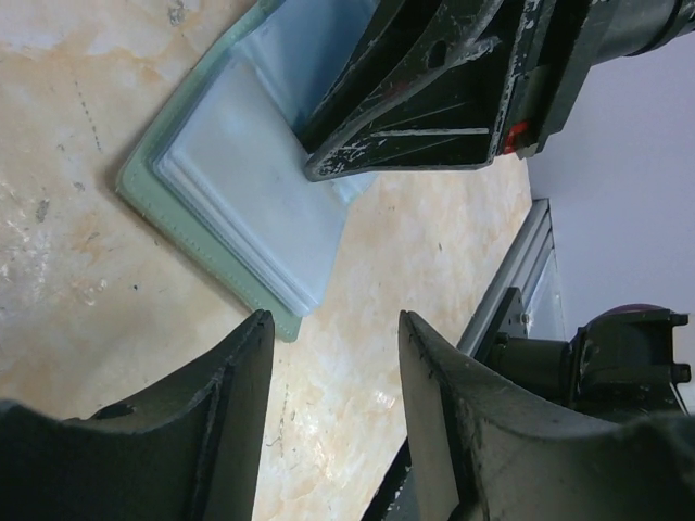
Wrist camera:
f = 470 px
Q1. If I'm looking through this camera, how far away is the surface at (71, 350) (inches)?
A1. 5.3 inches.

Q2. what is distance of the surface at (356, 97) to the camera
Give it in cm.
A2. 19.5 centimetres.

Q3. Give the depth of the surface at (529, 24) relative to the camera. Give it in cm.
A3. 14.5 centimetres.

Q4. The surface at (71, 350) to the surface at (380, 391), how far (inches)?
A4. 7.4 inches.

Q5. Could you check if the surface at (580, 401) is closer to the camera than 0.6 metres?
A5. Yes.

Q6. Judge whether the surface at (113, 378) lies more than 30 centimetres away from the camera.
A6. No.

